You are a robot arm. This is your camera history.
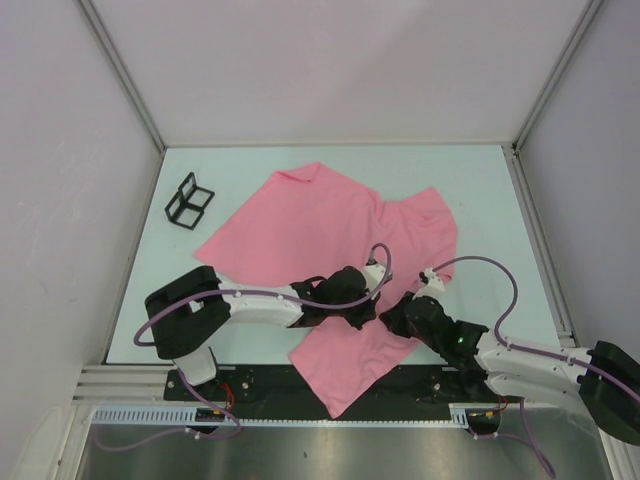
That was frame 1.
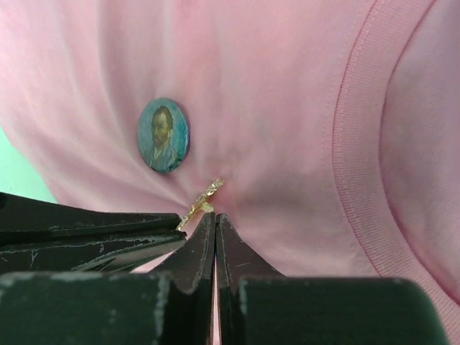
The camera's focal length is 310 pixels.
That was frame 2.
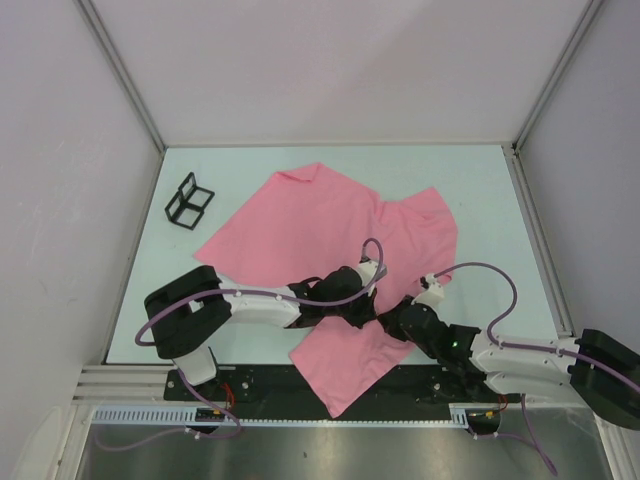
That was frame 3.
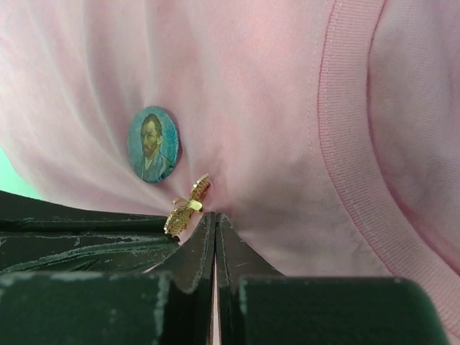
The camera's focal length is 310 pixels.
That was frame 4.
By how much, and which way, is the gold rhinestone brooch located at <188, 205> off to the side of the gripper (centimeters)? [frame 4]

1.3 centimetres to the left

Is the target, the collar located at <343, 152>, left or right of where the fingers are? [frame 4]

right

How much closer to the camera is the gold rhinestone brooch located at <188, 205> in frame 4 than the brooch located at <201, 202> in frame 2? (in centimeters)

2.3 centimetres

